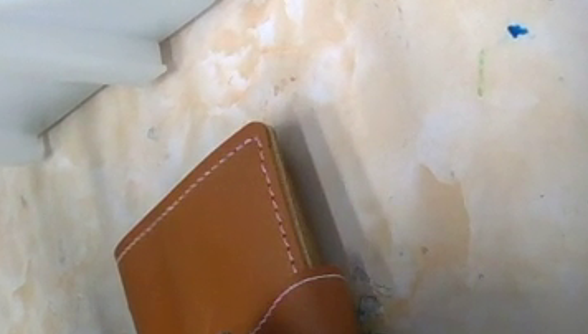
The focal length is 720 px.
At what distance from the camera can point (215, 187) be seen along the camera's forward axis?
6.61 inches

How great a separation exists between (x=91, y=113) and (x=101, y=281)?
57mm

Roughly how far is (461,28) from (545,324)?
0.183 feet

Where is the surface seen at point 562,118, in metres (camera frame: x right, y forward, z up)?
(0.045, 0.119, 0.008)

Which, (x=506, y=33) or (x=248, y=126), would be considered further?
(x=248, y=126)

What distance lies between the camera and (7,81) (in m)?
0.21

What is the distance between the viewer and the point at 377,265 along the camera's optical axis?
0.491 ft

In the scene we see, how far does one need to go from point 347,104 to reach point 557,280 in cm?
6.0

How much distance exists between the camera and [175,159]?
20.7cm

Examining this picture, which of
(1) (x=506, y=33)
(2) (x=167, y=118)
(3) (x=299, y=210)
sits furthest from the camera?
(2) (x=167, y=118)

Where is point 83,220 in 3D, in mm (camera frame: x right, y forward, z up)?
(-74, 254, -19)

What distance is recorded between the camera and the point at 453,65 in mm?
135

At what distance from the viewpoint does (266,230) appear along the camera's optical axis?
0.16 metres

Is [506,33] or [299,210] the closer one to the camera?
[506,33]

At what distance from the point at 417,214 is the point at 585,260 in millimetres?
36

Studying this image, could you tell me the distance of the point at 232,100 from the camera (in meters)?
0.19

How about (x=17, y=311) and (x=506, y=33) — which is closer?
(x=506, y=33)

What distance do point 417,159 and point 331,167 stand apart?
2.4 centimetres

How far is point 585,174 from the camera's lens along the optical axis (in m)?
0.12

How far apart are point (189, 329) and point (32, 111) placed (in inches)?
4.35

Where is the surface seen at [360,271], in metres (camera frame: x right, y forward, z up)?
(0.015, 0.153, -0.023)

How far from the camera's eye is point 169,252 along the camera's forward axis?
0.586 feet

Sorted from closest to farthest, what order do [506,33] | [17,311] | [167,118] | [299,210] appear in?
1. [506,33]
2. [299,210]
3. [167,118]
4. [17,311]
